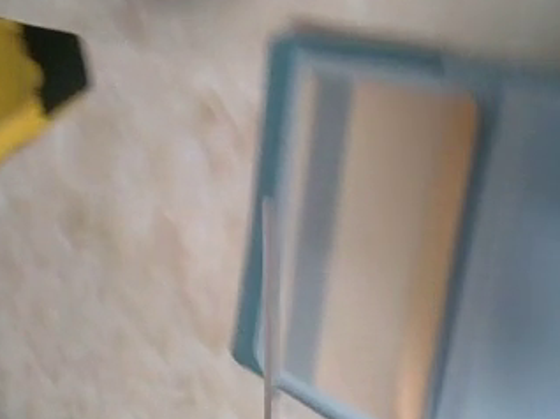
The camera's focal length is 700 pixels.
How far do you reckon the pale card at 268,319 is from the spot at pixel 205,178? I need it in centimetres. 5.6cm
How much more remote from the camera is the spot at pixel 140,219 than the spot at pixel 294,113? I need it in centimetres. 7.4cm
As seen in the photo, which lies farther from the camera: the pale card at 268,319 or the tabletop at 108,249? The tabletop
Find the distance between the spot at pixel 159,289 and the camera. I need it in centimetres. 27.5cm
